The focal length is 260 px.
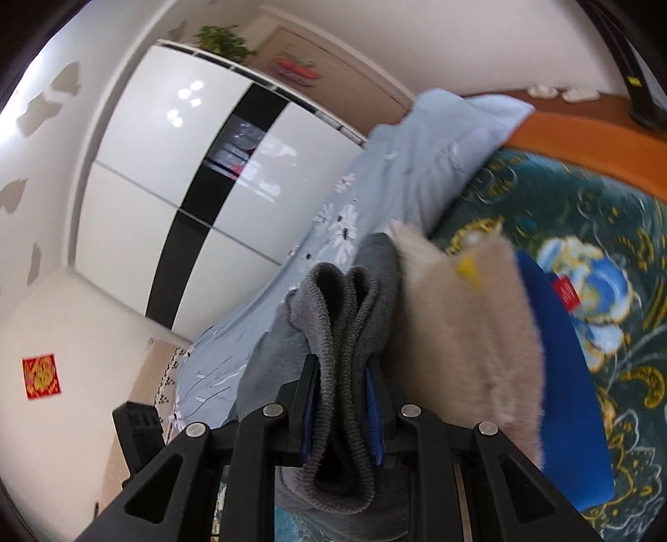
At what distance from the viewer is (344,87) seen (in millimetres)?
1922

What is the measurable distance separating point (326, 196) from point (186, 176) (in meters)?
0.89

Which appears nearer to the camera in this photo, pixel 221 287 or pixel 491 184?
pixel 491 184

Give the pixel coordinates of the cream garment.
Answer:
(471, 334)

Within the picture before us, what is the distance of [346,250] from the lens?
671 mm

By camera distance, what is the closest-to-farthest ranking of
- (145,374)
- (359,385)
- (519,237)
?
(359,385)
(519,237)
(145,374)

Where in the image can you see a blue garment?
(567, 375)

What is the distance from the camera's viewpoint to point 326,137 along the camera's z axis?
126.8cm

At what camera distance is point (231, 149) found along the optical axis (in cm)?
122.9

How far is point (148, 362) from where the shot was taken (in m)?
1.44

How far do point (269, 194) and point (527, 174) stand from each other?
1344 millimetres

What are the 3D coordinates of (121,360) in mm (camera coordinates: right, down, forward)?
(-1597, 513, 1358)

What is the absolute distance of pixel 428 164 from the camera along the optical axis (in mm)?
437

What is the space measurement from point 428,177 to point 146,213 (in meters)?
1.73

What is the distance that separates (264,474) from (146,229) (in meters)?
1.91

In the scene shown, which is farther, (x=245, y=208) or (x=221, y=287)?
(x=221, y=287)

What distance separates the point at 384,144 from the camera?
866 millimetres

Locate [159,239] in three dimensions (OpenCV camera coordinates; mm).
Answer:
(-1223, -355, 1435)

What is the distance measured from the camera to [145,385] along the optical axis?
4.211ft
